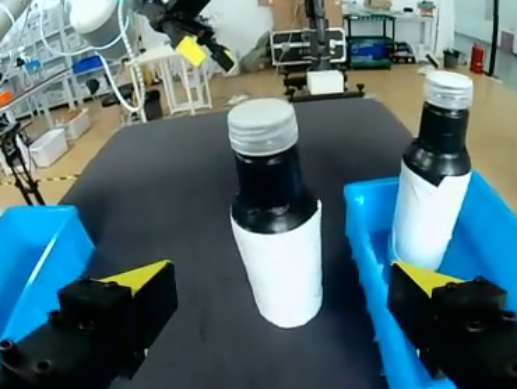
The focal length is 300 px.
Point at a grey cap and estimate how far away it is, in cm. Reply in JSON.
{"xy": [263, 129], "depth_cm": 15.5}
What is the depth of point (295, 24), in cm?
364.9
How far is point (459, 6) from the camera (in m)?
3.757
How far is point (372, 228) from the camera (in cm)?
33.0
